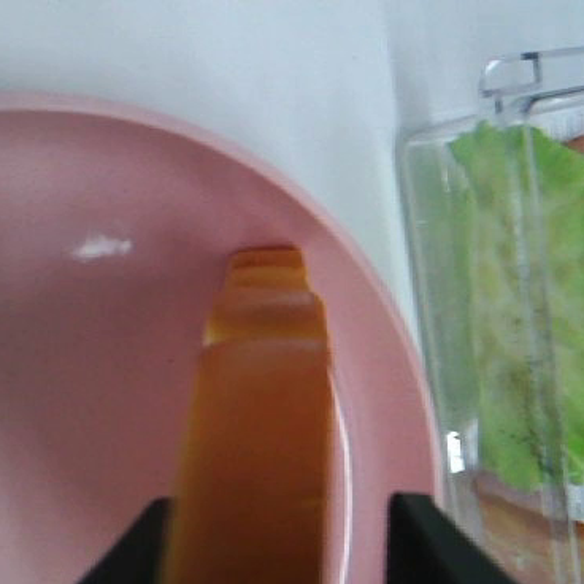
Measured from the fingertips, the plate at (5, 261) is nine centimetres away.
